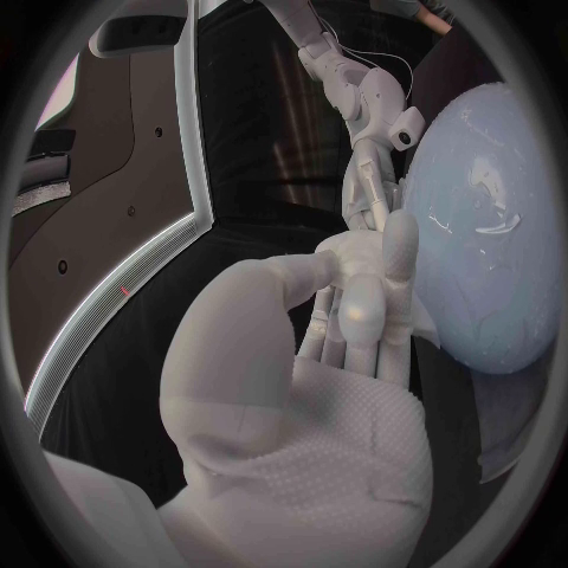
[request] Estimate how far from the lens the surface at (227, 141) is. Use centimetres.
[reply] 106.4 cm
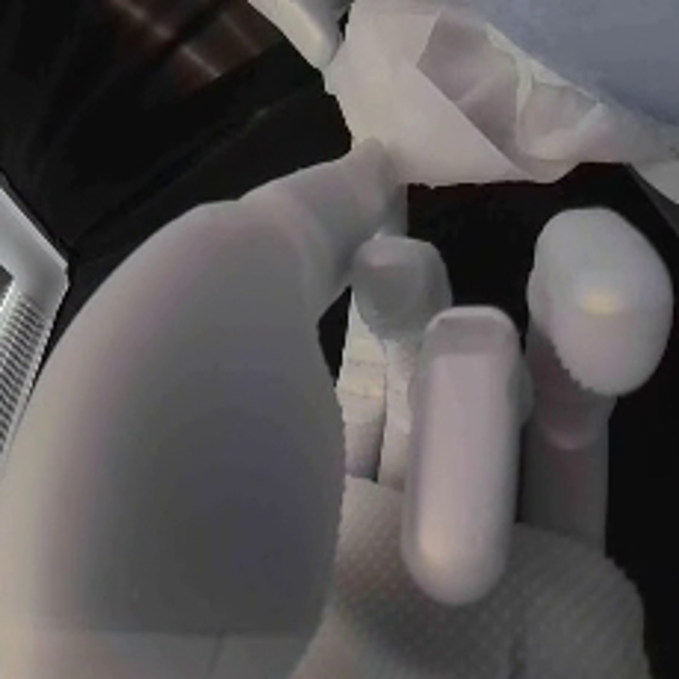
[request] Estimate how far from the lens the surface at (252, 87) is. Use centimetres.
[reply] 104.6 cm
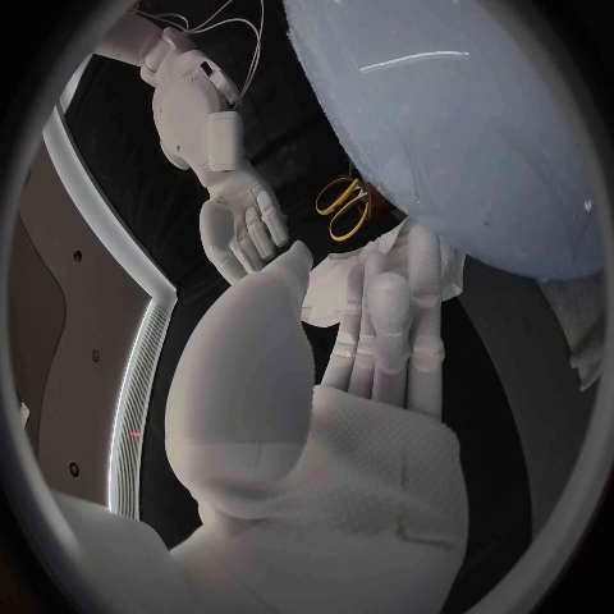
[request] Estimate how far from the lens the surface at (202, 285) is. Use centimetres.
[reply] 122.9 cm
